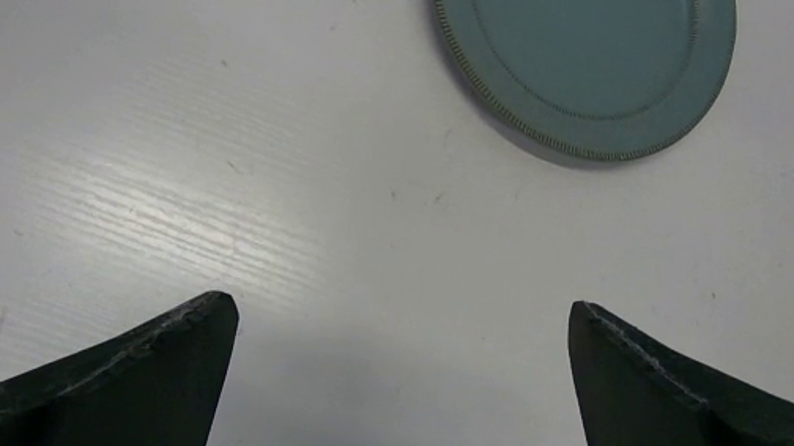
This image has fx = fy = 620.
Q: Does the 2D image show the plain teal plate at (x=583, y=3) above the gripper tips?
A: Yes.
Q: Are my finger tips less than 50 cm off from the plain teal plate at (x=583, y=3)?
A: Yes.
